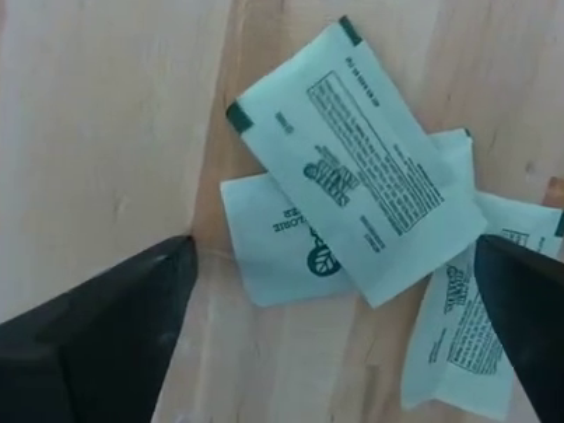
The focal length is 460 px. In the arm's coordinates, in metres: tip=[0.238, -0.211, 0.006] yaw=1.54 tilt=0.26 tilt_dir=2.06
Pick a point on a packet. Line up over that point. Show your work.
Packet: pixel (353, 158)
Going straight down, the gripper lands at: (335, 254)
Error right in the picture ≈ 0.003 m
Error up in the picture ≈ 0.023 m
Picture right, in the arm's axes = (cos(yaw), sin(yaw)) = (cos(1.54), sin(1.54)) = (0.031, 1.000)
Picture up, in the arm's axes = (-sin(yaw), cos(yaw)) = (-1.000, 0.031)
Move = error right * picture right + error up * picture up = 0.003 * (0.031, 1.000) + 0.023 * (-1.000, 0.031) = (-0.023, 0.004) m
New position = tip + move = (0.238, -0.211) + (-0.023, 0.004) = (0.215, -0.207) m
Distance to move = sqrt((-0.023)^2 + 0.004^2) = 0.023 m
Already lined up (within 0.02 m)? 0.023 >= 0.02, so no
